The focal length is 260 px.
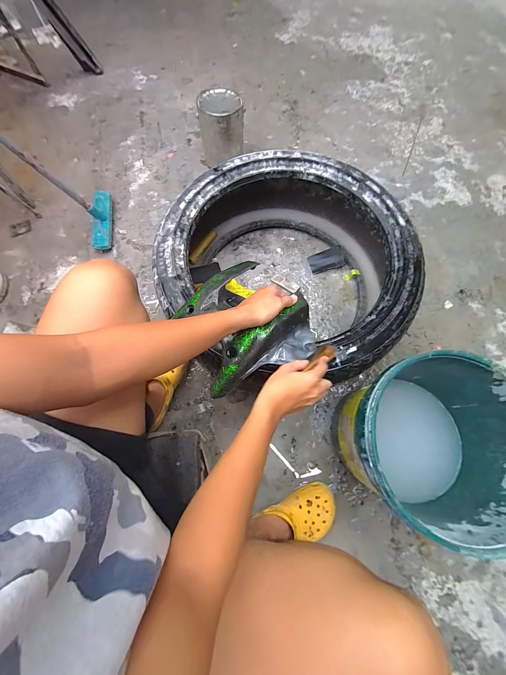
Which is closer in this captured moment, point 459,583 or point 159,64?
point 459,583

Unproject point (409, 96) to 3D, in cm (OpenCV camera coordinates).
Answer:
(74.5, -115.1, 123.0)

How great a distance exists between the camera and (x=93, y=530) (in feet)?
0.644

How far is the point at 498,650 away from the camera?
580 mm

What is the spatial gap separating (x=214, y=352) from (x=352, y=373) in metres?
0.294

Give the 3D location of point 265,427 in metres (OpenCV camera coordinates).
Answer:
(0.018, 0.130, 0.372)

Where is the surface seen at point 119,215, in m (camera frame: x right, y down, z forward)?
(-0.507, -0.467, 0.982)

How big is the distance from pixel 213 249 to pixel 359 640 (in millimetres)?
897

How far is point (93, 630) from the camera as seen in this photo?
6.16 inches

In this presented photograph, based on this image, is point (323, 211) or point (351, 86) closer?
point (323, 211)

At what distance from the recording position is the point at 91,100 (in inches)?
47.72

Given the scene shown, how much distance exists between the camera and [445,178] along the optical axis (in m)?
1.055

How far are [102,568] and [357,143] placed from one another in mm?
1484

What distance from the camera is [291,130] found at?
115.8 centimetres

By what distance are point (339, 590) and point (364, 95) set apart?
1.786 meters

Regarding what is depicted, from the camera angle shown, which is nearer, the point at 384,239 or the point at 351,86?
the point at 384,239

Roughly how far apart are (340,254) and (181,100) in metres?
1.099

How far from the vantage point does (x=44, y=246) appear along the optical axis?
0.940 m

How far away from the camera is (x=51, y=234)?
954mm

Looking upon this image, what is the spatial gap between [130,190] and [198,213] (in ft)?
1.721

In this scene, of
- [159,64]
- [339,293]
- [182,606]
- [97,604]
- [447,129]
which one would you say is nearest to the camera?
[97,604]

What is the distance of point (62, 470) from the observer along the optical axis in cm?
19.5

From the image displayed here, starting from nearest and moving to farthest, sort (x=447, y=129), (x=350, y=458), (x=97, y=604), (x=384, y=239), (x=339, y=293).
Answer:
(x=97, y=604) → (x=350, y=458) → (x=384, y=239) → (x=339, y=293) → (x=447, y=129)
